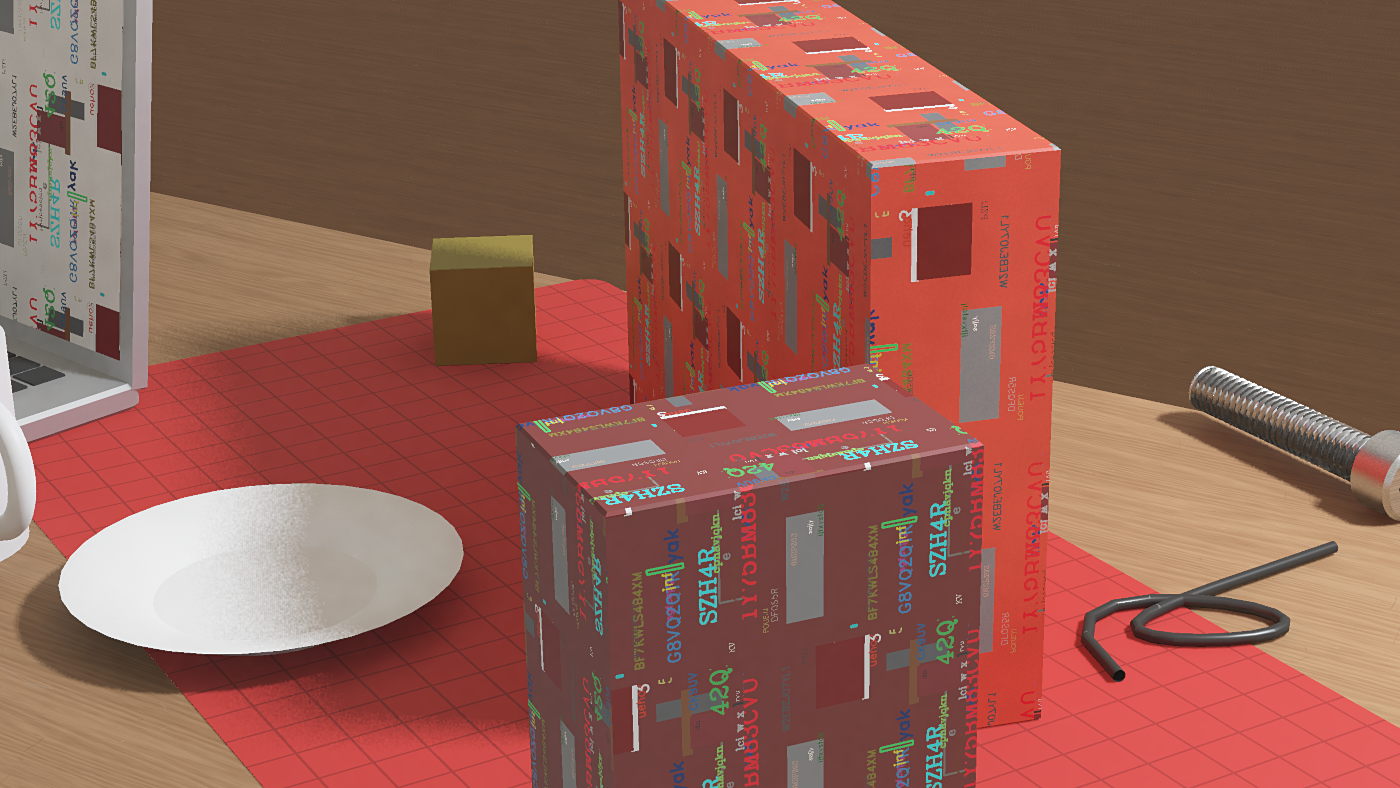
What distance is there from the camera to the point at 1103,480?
1009mm

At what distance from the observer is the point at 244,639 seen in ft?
2.893

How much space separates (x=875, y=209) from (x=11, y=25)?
51.9cm

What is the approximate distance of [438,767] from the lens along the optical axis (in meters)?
0.805

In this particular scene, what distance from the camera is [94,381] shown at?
3.600 feet

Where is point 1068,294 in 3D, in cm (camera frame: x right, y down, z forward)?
(48.0, -13.0, 331.3)

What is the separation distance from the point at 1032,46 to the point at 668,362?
3673 millimetres

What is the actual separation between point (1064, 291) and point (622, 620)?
280.9 cm

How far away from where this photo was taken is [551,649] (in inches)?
23.91

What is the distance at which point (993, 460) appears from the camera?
2.584ft

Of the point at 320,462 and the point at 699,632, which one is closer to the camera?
the point at 699,632

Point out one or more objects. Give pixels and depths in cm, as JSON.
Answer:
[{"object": "block", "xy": [483, 300], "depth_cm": 113.1}, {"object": "box", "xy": [849, 253], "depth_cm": 77.1}]

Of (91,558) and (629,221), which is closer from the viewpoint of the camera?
(91,558)

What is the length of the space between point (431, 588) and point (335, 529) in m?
0.079

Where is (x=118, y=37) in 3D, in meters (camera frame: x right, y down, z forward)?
(-0.242, -0.149, 1.060)

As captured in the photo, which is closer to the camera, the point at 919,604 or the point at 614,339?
the point at 919,604

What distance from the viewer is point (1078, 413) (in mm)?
1076

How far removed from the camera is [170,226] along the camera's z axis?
4.414ft
